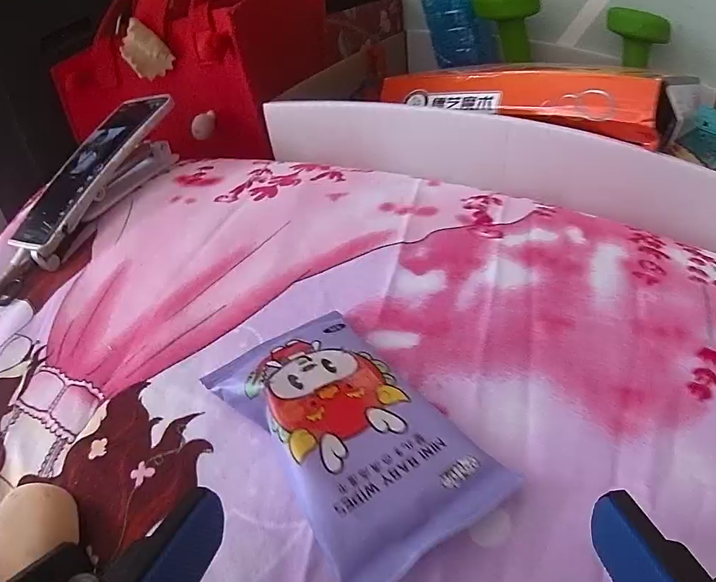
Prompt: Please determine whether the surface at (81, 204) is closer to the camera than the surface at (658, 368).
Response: Nope

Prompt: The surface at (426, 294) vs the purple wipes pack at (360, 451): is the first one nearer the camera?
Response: Nope

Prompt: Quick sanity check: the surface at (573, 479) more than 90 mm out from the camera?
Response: Yep

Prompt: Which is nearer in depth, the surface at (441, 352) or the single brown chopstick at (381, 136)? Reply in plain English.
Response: No single brown chopstick in view, so I can't say.

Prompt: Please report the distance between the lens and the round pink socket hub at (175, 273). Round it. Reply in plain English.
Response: I can't find the round pink socket hub in this picture.

